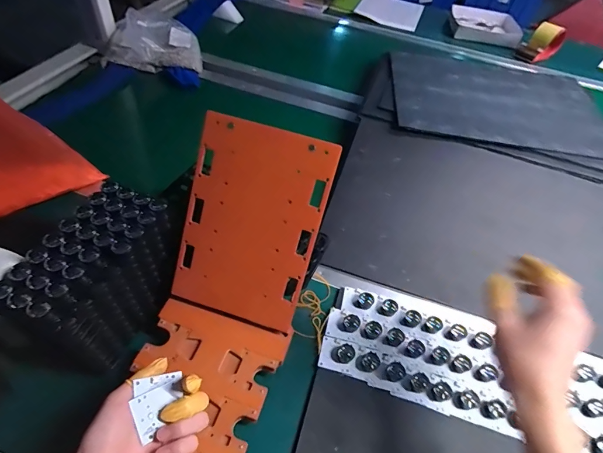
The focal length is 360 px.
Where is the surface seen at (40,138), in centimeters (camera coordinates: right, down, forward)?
(-41.1, -13.8, 56.3)

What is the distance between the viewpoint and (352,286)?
558 millimetres

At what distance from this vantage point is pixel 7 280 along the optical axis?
35.1 centimetres

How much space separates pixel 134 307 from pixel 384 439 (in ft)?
1.131

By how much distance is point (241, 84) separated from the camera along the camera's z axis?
96.8cm

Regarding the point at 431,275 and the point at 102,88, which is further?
the point at 102,88

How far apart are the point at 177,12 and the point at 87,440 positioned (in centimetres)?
123.5

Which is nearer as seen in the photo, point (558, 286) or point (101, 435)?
point (101, 435)

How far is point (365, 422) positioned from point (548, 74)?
933mm

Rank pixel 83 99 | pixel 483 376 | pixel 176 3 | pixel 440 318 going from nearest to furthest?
pixel 483 376 < pixel 440 318 < pixel 83 99 < pixel 176 3

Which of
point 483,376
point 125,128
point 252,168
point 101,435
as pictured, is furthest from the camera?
point 125,128

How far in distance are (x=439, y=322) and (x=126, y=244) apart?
42.3 cm

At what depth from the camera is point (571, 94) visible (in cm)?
89.8

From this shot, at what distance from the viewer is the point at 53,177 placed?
56.8 centimetres

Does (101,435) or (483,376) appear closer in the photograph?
(101,435)

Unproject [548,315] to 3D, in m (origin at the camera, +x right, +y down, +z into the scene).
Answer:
(0.220, 0.080, 0.327)

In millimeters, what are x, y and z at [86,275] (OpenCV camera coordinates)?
(-228, 52, 374)

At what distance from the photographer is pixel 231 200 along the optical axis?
424 millimetres

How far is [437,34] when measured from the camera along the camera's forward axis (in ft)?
3.878

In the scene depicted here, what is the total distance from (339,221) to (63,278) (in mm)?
400

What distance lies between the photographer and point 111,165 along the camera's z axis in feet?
2.926

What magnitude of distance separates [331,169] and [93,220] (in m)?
0.280

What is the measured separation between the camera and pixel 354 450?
0.403 metres
